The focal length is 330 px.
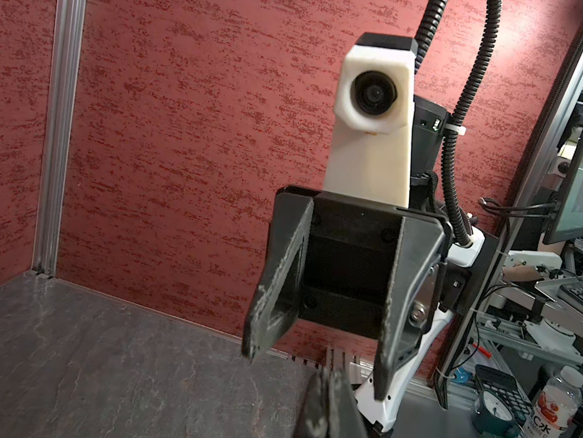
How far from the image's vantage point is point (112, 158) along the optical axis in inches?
32.42

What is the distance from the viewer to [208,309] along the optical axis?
0.899m

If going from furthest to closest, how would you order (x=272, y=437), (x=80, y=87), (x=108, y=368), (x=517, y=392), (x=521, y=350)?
(x=521, y=350) → (x=517, y=392) → (x=80, y=87) → (x=108, y=368) → (x=272, y=437)

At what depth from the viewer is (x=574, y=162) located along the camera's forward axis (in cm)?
49.6

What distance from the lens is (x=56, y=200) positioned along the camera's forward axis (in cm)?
85.8

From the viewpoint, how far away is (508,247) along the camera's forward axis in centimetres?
69.3

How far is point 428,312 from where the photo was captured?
0.175 meters

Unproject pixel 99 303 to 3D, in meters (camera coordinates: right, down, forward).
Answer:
(-0.424, 0.174, 0.817)

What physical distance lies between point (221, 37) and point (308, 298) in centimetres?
67.1

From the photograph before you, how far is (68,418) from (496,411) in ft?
2.726

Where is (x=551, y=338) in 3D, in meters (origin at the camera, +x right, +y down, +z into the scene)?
(0.960, 0.411, 1.160)

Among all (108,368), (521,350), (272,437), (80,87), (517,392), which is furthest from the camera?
(521,350)

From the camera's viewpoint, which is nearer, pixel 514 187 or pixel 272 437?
pixel 272 437

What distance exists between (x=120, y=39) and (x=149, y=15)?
0.271 feet

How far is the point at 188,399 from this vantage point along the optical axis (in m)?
0.656

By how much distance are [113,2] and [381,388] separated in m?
0.873

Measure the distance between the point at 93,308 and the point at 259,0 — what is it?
0.712 meters

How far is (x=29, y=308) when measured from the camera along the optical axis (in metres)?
0.755

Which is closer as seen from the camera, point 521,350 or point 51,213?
point 51,213

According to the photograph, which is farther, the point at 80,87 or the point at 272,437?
the point at 80,87

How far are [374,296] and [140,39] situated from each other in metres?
0.772

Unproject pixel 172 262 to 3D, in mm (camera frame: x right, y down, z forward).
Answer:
(-288, 96, 876)

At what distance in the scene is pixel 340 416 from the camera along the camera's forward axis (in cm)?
7.8
